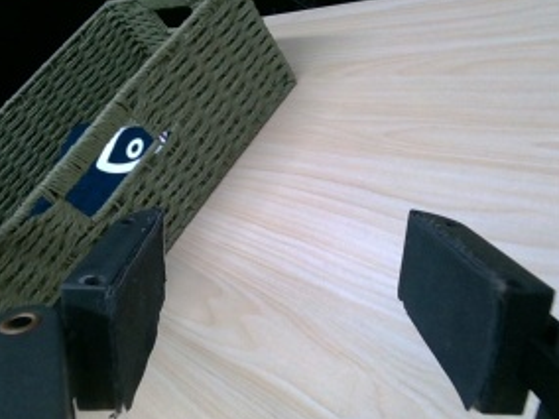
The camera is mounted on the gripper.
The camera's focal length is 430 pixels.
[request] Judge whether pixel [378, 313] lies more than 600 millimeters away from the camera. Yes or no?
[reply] no
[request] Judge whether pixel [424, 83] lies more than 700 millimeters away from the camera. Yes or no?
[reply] no
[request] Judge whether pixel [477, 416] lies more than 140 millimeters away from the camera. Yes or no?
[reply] yes
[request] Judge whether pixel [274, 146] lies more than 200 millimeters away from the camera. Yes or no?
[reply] yes
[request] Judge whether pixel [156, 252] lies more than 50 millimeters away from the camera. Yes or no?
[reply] yes
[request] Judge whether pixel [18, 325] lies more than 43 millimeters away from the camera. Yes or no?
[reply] yes
